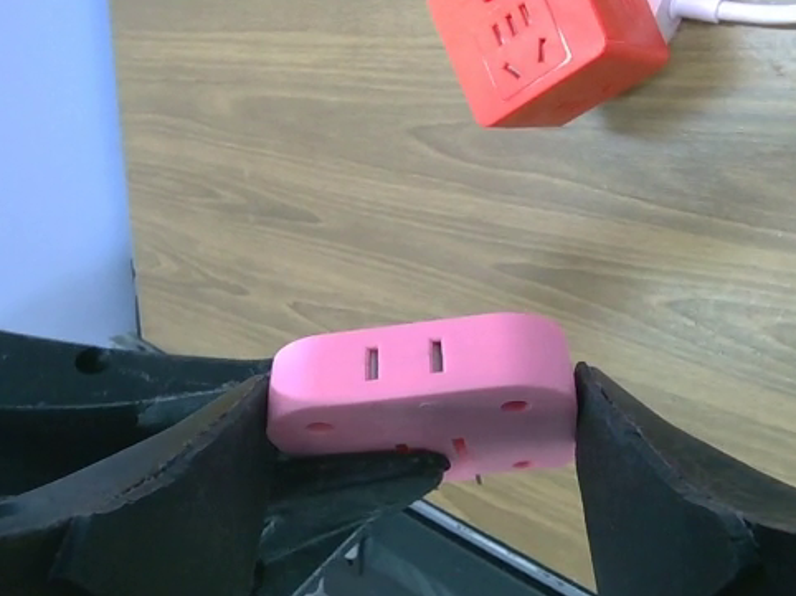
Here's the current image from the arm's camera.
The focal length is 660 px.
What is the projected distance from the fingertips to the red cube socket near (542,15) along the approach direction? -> approximately 13.7 cm
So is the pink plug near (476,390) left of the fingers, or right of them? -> right
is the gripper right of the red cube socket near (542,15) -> no
